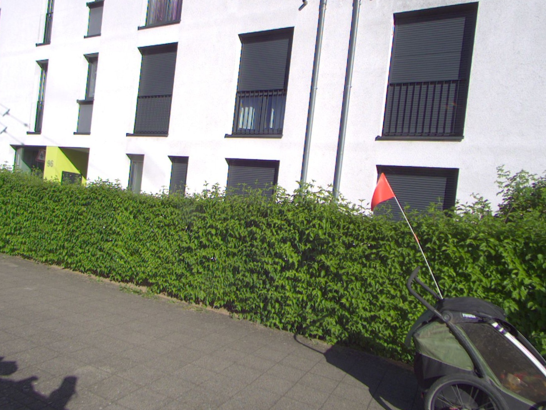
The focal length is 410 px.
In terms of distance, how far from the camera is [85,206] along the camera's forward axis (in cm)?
679

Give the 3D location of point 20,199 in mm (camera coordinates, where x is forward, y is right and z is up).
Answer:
(7470, -4787, 109)

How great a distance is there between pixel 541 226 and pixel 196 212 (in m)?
3.96

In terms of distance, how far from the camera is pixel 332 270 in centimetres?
472

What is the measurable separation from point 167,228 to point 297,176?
3.77 m

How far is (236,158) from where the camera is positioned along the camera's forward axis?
9.60 meters

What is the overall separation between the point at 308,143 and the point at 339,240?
14.0ft

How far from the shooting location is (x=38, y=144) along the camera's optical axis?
12.9 metres

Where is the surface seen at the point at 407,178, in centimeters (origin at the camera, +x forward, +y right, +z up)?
(816, 255, 49)

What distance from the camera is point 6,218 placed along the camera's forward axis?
770cm

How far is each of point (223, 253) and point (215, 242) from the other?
0.66 ft

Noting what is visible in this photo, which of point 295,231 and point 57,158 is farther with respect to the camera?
point 57,158

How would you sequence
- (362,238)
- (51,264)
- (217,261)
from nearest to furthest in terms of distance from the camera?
(362,238), (217,261), (51,264)

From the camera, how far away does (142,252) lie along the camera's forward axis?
6.14 metres

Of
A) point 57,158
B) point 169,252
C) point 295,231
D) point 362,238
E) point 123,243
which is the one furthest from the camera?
point 57,158

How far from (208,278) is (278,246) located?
1240 millimetres

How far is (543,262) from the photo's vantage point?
3.89 metres

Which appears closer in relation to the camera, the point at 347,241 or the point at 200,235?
the point at 347,241

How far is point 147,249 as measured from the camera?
20.1 ft

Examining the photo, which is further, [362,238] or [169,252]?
[169,252]

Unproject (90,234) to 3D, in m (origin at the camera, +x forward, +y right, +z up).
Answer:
(6.68, -3.06, -0.47)

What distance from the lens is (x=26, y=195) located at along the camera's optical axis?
7385mm

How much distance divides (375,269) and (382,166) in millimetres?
3956
